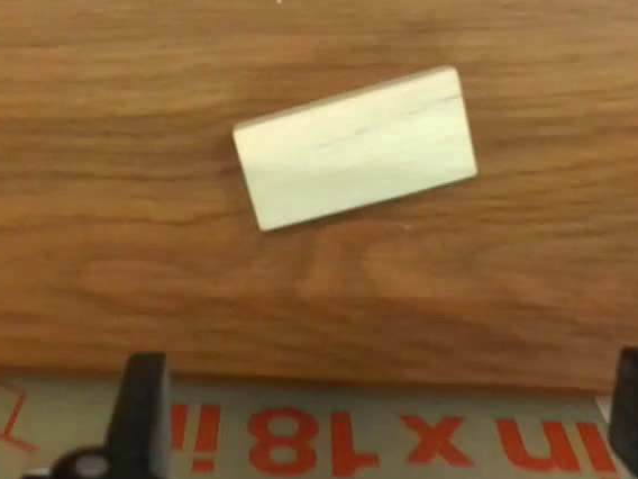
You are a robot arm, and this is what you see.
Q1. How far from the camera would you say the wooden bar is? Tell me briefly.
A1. In camera coordinates, the wooden bar has a depth of 23.0 cm.

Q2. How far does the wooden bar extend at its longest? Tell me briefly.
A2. Measured end to end, the wooden bar is approximately 6.3 cm.

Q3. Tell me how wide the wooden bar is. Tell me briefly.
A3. The wooden bar has a width of 3.1 cm.

